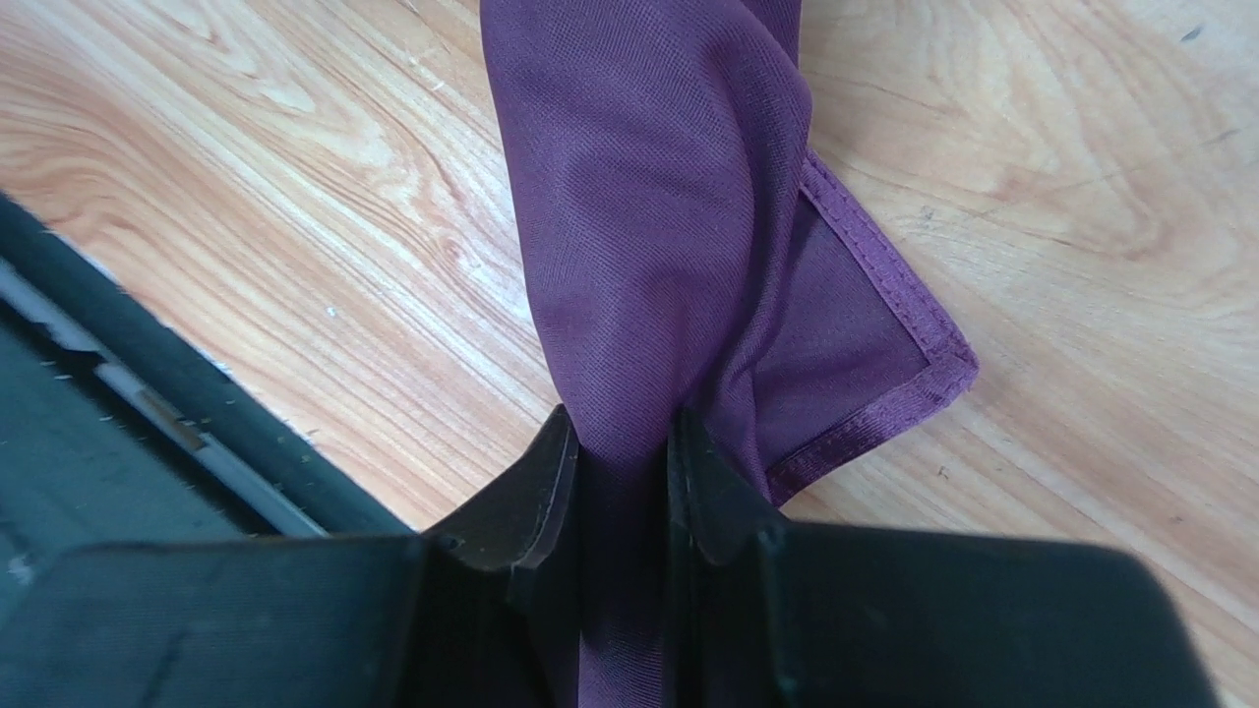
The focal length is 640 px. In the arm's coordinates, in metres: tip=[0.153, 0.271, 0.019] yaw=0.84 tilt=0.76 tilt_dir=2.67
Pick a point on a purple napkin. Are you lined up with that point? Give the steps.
Purple napkin: at (732, 303)
Going straight down, the gripper lands at: (628, 414)
Gap right in the picture ~ 0.027 m
Gap up in the picture ~ 0.030 m
Picture right, in the arm's axes = (cos(yaw), sin(yaw)) = (cos(0.84), sin(0.84)) = (0.667, 0.745)
Picture up, in the arm's axes = (-sin(yaw), cos(yaw)) = (-0.745, 0.667)
Move = gap right * picture right + gap up * picture up = 0.027 * (0.667, 0.745) + 0.030 * (-0.745, 0.667) = (-0.004, 0.040) m
Goal = tip + move = (0.153, 0.271) + (-0.004, 0.040) = (0.149, 0.311) m
Length of the move = sqrt((-0.004)**2 + 0.040**2) = 0.040 m
Lined up (within 0.02 m)? 0.040 >= 0.02, so no
